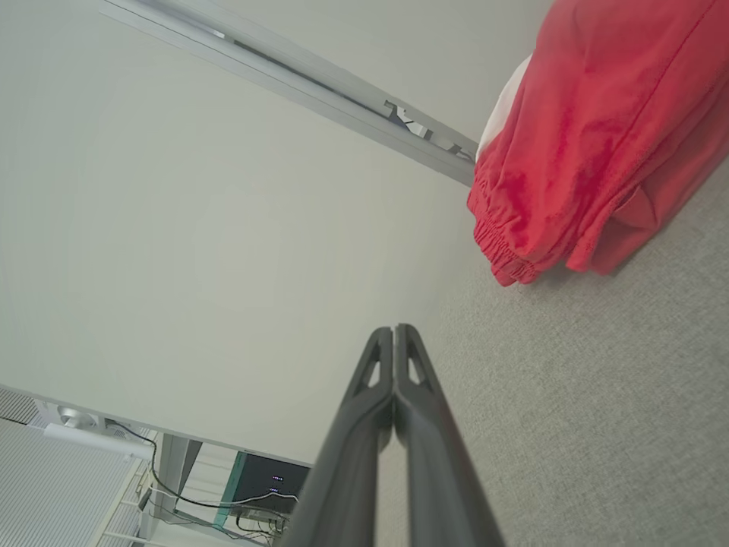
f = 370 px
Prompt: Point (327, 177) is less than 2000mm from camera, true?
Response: yes

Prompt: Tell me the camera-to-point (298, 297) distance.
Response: around 805mm

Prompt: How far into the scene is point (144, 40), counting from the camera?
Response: around 600mm

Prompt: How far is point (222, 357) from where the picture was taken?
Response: around 909mm

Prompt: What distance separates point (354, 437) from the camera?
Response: around 67mm

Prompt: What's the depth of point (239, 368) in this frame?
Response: around 924mm

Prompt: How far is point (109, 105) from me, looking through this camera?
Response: around 649mm

